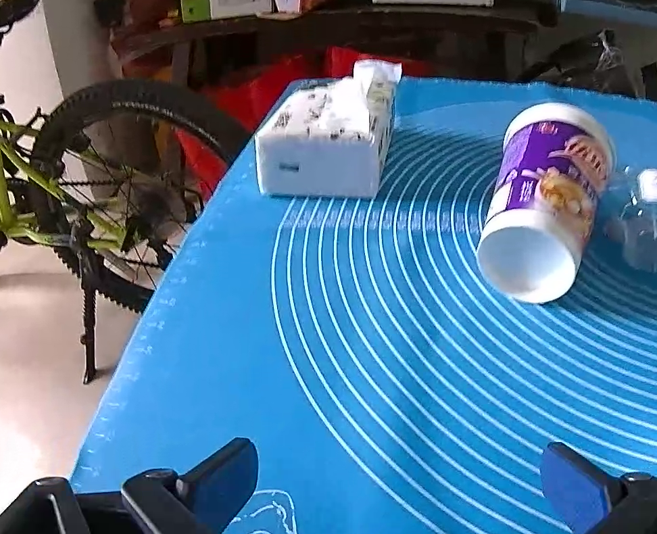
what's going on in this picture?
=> a gripper is over a blue mat with white curved lines that holds a tissue pack, a purple and white container on its side and a clear plastic item, with a bike parked on the left.
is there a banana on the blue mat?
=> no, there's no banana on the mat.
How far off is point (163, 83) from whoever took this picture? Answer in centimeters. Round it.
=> Somewhere near 64 cm.
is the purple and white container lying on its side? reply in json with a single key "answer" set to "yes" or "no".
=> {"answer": "yes"}
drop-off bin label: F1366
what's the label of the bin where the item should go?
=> it should go in the bin labelled F1366.
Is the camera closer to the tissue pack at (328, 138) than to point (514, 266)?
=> no
